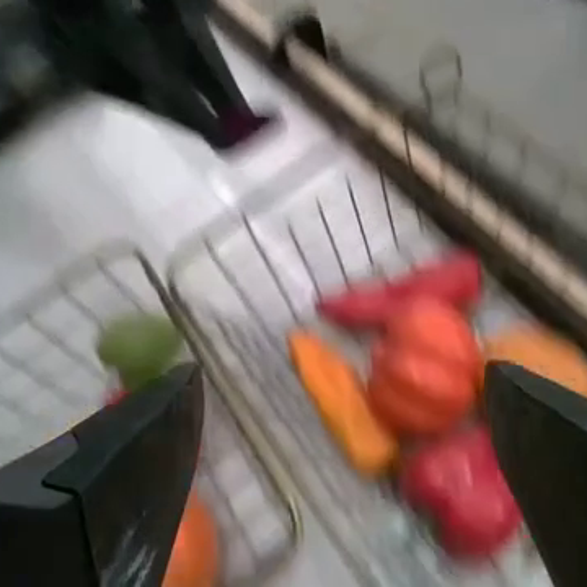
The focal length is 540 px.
<question>Not the length, the width: how wide is the carrot? (Unit: centimetres) Roughly is fine.</question>
<answer>3</answer>
<question>Whats the length of the carrot
(Unit: centimetres) Roughly is fine.</question>
<answer>11</answer>
<question>Of the carrot and the red pepper at x=454, y=483, which has the smaller depth?</question>
<answer>red pepper</answer>
